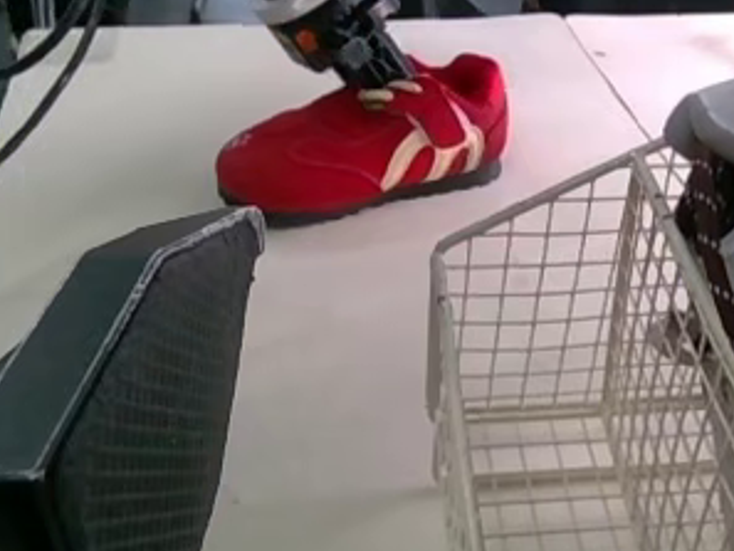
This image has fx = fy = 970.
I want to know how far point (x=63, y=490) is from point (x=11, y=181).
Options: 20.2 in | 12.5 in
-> 20.2 in
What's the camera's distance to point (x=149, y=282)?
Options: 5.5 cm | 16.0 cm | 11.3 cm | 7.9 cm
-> 7.9 cm
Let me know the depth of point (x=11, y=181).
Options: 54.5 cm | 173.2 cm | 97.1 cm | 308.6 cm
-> 54.5 cm
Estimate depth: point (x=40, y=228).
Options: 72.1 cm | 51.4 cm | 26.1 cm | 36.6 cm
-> 51.4 cm
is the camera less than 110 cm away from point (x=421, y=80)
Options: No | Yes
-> Yes
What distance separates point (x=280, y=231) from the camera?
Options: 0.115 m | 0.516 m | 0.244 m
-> 0.516 m
